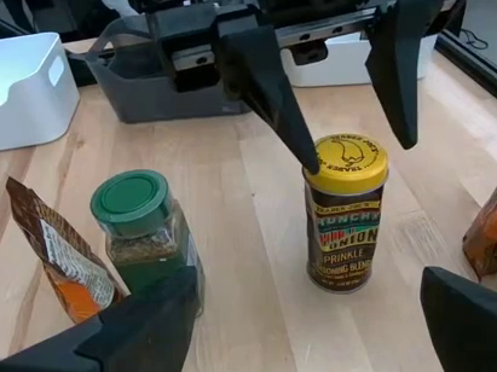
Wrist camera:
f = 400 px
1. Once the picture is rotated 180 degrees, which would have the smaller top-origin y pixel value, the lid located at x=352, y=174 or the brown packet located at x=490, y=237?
the brown packet
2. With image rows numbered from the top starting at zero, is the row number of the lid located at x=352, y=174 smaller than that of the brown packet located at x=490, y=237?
yes
